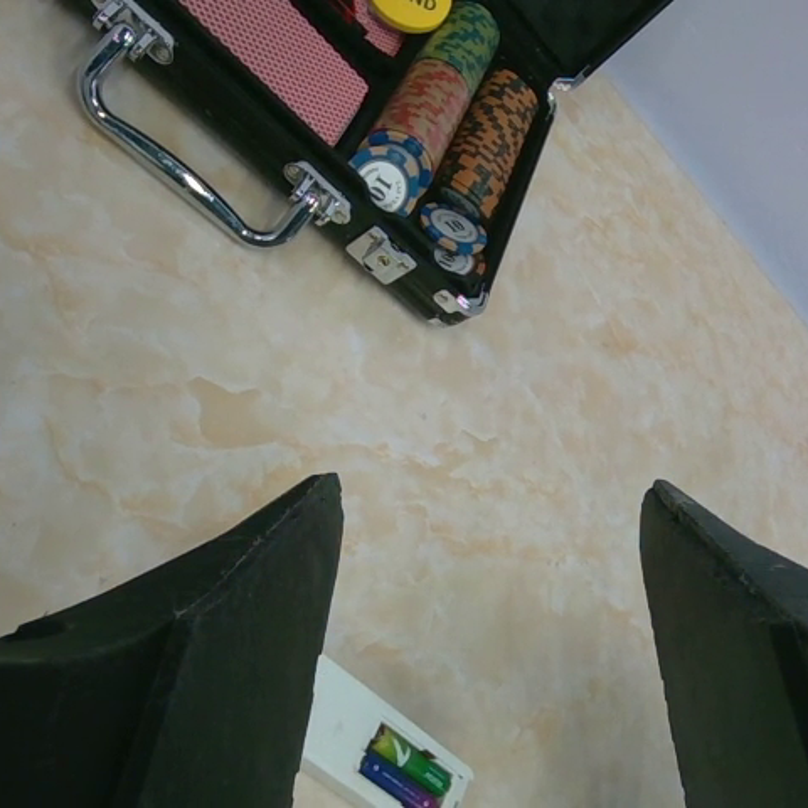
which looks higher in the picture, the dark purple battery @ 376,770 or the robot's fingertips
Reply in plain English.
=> The robot's fingertips are higher in the picture.
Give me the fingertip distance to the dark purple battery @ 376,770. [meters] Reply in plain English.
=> About 0.194 m from the dark purple battery @ 376,770.
